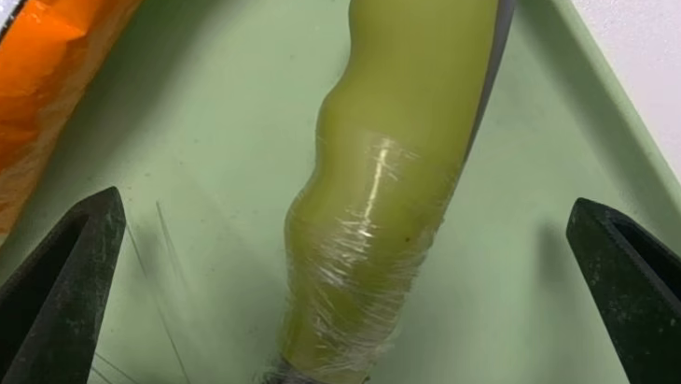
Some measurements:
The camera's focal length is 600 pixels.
how far between the brush at (379, 133) and pixel (275, 370)
A rough figure will do.

53 millimetres

Report the point-to-point distance between pixel (444, 307) and pixel (500, 340). A rough figure will do.

17 millimetres

Guess how far the brush at (379, 133) is from the lens. A rough figure will do.

108 millimetres

How far from the camera would you say pixel (537, 192) is? A rough figure will do.

146 millimetres

